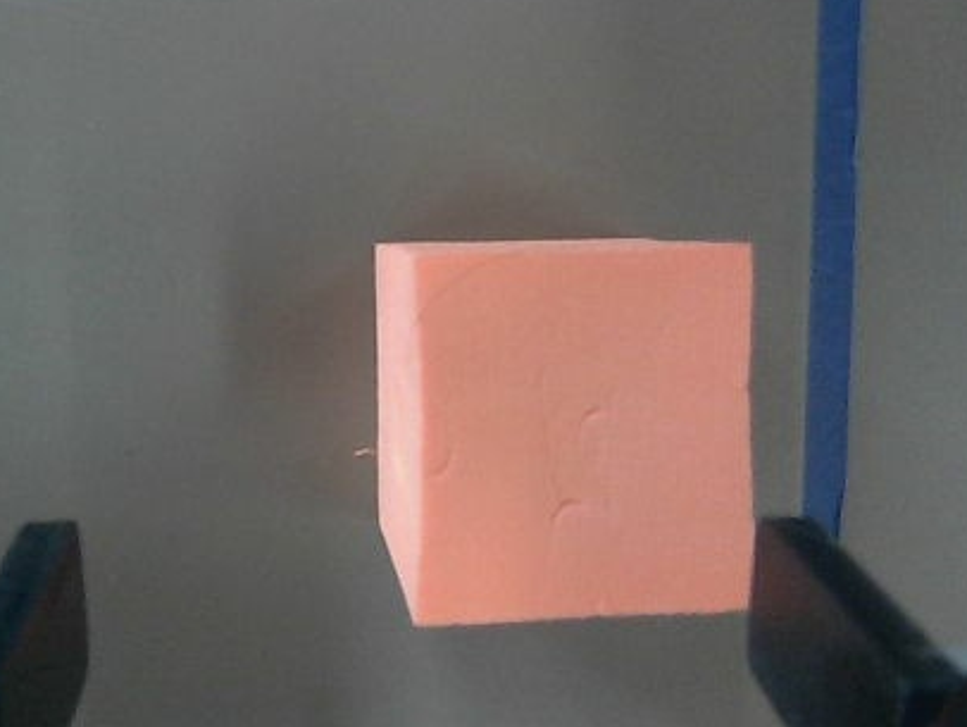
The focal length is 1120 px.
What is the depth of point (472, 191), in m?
0.241
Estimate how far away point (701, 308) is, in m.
0.184
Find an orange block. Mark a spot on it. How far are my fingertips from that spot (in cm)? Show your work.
Where the fingertips would meet: at (414, 555), depth ≈ 15.9 cm
Orange block: at (565, 465), depth ≈ 18.4 cm
Forward = object depth − fingertip depth = 18.4 − 15.9 = 2.5 cm
Right of the fingertips ≈ 2.7 cm
Down from the fingertips ≈ -0.9 cm
Total distance = √(forward² + right² + down²) = √(2.5² + 2.7² + (-0.9)²) = 3.8 cm
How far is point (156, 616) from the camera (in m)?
0.244
